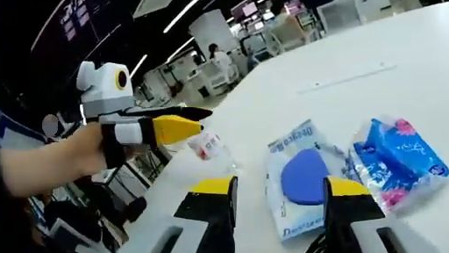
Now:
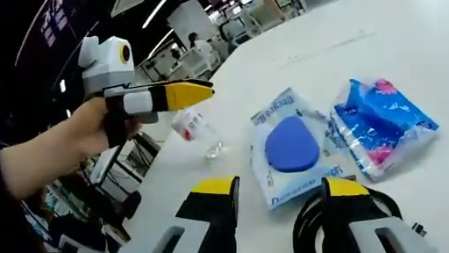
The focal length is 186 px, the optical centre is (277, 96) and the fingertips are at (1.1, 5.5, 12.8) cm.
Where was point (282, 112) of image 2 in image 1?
[301, 144]
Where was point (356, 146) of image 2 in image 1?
[370, 185]
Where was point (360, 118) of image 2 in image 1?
[378, 157]
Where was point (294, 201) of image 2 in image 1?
[306, 235]
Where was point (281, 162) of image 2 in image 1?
[295, 194]
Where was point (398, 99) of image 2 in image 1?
[416, 141]
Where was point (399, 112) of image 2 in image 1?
[415, 155]
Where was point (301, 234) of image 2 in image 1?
out of view
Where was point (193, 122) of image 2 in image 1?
[210, 143]
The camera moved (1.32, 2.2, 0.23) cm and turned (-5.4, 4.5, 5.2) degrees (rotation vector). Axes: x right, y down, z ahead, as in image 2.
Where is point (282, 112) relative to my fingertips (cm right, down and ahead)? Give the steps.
Match in image 1: (301, 144)
Lens distortion: too large to triangulate
Depth by eye ~ 32.9 cm
Right of the camera = (x - centre x) * depth / focal length = (282 - 277) * 32.9 / 186 = 0.9 cm
Down from the camera = (y - centre y) * depth / focal length = (112 - 96) * 32.9 / 186 = 2.8 cm
From the fingertips = (right, down, depth) - fingertips = (0.9, 2.8, 32.9) - (1.1, 5.5, 12.8) = (-0.2, -2.7, 20.1) cm
If I closed now, would that point be between the fingertips? no
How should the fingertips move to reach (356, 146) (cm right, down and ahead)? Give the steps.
Match in image 1: (370, 185)
Lens distortion: too large to triangulate
Depth by eye ~ 20.6 cm
Right of the camera ~ 9.6 cm
Down from the camera ~ 6.1 cm
From the fingertips = (right, down, depth) - fingertips = (9.6, 6.1, 20.6) - (1.1, 5.5, 12.8) = (8.5, 0.6, 7.8) cm
If I closed now, would that point be between the fingertips? no
